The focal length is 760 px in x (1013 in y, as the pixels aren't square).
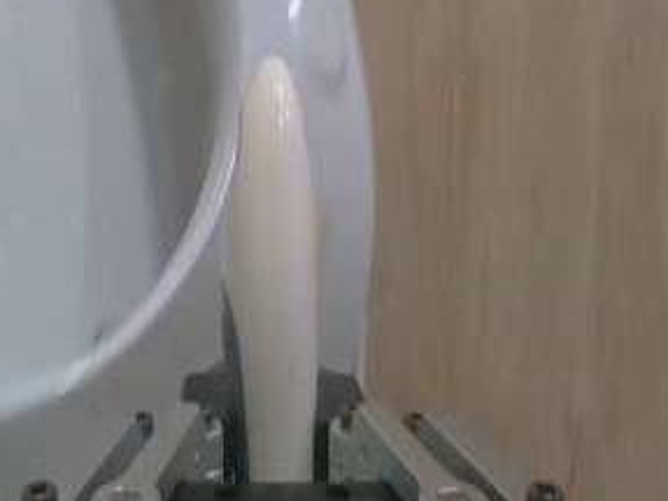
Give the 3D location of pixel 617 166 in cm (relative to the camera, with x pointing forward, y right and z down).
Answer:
(60.0, 21.2, -4.9)

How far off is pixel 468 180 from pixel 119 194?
0.383m

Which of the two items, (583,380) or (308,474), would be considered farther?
(583,380)

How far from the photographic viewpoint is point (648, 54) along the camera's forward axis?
1.953 ft

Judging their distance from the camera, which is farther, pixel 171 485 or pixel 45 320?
pixel 45 320

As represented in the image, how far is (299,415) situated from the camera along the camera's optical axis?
16.7 centimetres

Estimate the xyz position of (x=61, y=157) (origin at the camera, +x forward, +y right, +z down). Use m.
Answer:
(0.342, -0.128, -0.032)

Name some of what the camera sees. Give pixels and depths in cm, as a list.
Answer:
- toilet brush (273, 243): 17.2 cm

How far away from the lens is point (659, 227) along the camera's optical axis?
579 mm

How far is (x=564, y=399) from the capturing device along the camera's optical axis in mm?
609

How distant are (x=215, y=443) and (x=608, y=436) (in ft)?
1.600

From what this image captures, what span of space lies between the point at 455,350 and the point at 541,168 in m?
0.134

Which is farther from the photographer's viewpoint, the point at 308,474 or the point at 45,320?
the point at 45,320

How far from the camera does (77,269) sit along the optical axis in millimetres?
343

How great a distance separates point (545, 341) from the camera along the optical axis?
62.2 centimetres

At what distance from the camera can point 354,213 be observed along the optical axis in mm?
343

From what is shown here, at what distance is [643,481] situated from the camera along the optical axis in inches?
22.48

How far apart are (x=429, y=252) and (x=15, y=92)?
17.07 inches
